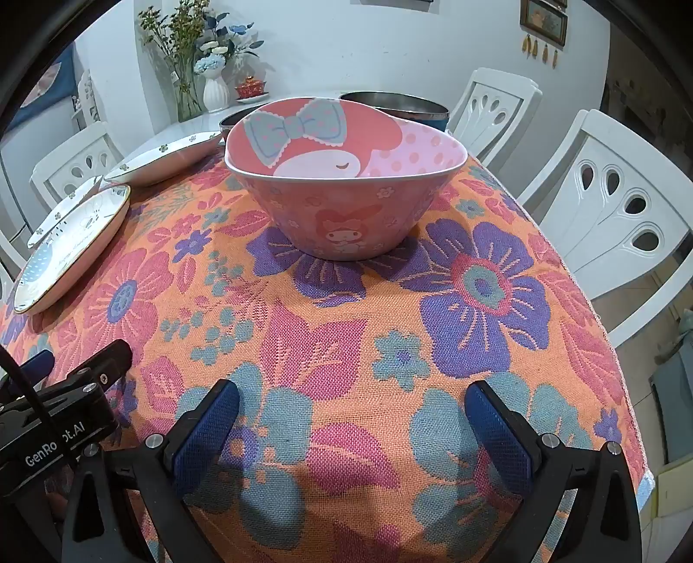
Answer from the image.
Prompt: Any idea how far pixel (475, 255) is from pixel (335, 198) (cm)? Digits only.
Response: 10.4

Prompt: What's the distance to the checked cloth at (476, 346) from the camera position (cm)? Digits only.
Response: not found

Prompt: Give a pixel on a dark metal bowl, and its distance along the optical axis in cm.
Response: (399, 106), 25.2 centimeters

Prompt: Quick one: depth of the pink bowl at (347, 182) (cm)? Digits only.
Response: 8.7

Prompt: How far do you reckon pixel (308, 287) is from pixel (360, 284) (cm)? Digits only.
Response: 2.7

